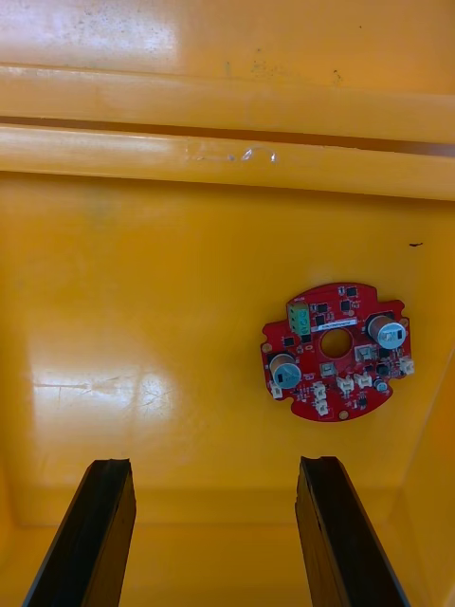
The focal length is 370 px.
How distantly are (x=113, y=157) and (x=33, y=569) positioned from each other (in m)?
0.299

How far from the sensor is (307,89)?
4.78 inches

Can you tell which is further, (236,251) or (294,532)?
(294,532)

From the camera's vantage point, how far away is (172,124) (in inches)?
4.86

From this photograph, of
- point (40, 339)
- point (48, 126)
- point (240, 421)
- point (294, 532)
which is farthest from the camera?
point (294, 532)

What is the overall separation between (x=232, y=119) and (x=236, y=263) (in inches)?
3.87

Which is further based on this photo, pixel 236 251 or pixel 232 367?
pixel 232 367

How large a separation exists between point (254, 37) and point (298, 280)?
124mm

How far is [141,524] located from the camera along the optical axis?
0.966ft

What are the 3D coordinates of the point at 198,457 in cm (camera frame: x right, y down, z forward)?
(-1.4, 11.9, 27.0)

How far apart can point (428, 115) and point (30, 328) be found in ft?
0.740

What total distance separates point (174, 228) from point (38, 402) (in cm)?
15.1

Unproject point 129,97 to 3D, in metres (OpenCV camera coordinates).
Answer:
(-0.029, -0.064, 0.120)

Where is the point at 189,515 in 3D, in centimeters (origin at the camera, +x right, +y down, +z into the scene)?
(-2.3, 17.6, 29.4)

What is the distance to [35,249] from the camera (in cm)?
20.5

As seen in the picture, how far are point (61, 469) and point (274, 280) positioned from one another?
0.207 metres

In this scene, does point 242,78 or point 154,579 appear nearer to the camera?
point 242,78

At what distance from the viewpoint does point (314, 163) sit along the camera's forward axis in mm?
131

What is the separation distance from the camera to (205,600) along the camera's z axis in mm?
260

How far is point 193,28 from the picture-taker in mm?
168

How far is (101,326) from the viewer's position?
225 mm

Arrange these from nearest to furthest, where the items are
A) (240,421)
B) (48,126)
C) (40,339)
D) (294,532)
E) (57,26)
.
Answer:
(48,126) → (57,26) → (40,339) → (240,421) → (294,532)

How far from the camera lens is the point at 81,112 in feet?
0.396
